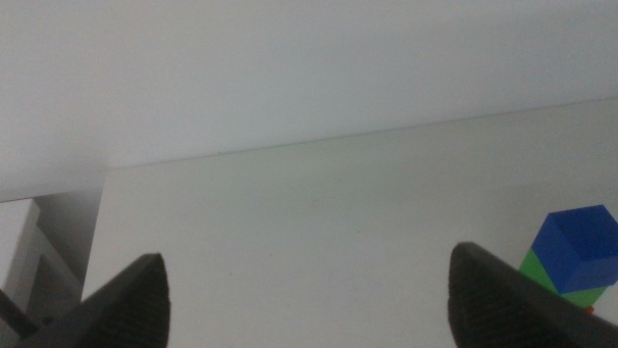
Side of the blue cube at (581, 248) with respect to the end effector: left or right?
right
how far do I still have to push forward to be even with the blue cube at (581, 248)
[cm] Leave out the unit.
23.0
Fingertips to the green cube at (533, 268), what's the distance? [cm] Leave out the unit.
39.4
